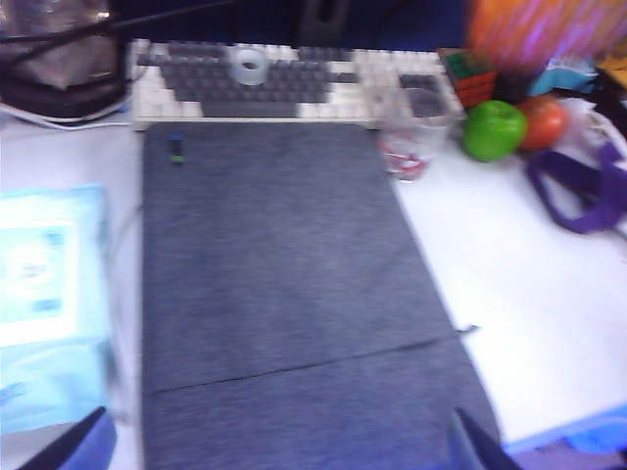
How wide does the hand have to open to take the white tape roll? 4.7 cm
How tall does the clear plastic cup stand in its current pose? 8.4 cm
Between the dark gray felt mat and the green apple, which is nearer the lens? the dark gray felt mat
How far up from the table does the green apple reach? 6.9 cm
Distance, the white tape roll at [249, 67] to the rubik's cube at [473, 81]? 31.8 cm
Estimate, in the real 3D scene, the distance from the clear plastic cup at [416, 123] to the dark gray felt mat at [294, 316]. 27.1 cm
